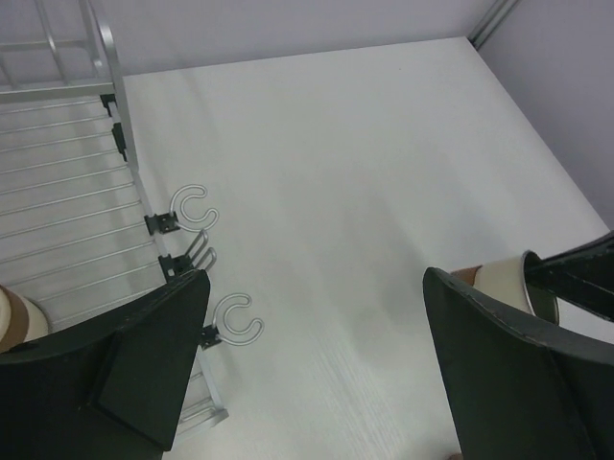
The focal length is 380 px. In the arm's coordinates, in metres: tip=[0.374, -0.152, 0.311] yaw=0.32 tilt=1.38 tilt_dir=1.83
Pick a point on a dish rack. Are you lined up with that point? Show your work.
Dish rack: pixel (82, 253)
Going straight down, the gripper lands at: (236, 375)
Gap right in the image ≈ -0.179 m
Gap up in the image ≈ 0.113 m
Image right, in the arm's axes = (cos(yaw), sin(yaw)) = (cos(0.32), sin(0.32)) = (0.949, 0.315)
Image up, in the arm's axes = (-sin(yaw), cos(yaw)) = (-0.315, 0.949)
Move = gap right × image right + gap up × image up = -0.179 × (0.949, 0.315) + 0.113 × (-0.315, 0.949) = (-0.205, 0.051) m
Goal = tip + move = (0.374, -0.152) + (-0.205, 0.051) = (0.169, -0.101) m
Distance to move = √((-0.205)² + 0.051²) = 0.211 m
Lined up (within 0.02 m)? 0.211 ≥ 0.02, so no
